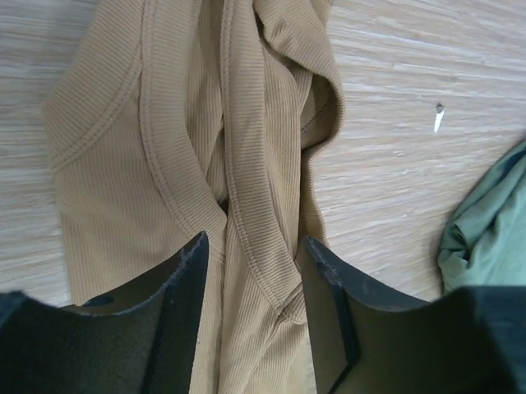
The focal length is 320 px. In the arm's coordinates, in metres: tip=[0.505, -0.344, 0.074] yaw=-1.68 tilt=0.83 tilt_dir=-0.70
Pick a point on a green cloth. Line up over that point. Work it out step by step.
Green cloth: pixel (482, 245)
Where the gripper would land: (221, 218)
Gap right in the image ≈ 0.256 m
Gap up in the image ≈ -0.059 m
Image right, in the arm's axes = (cos(yaw), sin(yaw)) = (cos(-1.68), sin(-1.68)) = (-0.109, -0.994)
Image up, in the arm's axes = (-sin(yaw), cos(yaw)) = (0.994, -0.109)
Move = gap right · image right + gap up · image up = 0.256 · (-0.109, -0.994) + (-0.059) · (0.994, -0.109) = (-0.087, -0.248) m
Target = tip + move = (0.505, -0.344) + (-0.087, -0.248) = (0.418, -0.592) m
Length of the move = √((-0.087)² + (-0.248)²) = 0.263 m
Lined up to begin with (within 0.02 m)? 0.263 ≥ 0.02, so no
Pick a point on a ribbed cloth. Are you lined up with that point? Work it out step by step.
Ribbed cloth: pixel (192, 110)
Where the gripper would land: (221, 218)
Gap right in the image ≈ -0.011 m
Gap up in the image ≈ 0.058 m
Image right, in the arm's axes = (cos(yaw), sin(yaw)) = (cos(-1.68), sin(-1.68)) = (-0.109, -0.994)
Image up, in the arm's axes = (-sin(yaw), cos(yaw)) = (0.994, -0.109)
Move = gap right · image right + gap up · image up = -0.011 · (-0.109, -0.994) + 0.058 · (0.994, -0.109) = (0.059, 0.005) m
Target = tip + move = (0.505, -0.344) + (0.059, 0.005) = (0.564, -0.339) m
Length of the move = √(0.059² + 0.005²) = 0.059 m
Lined up (within 0.02 m)? 0.059 ≥ 0.02, so no
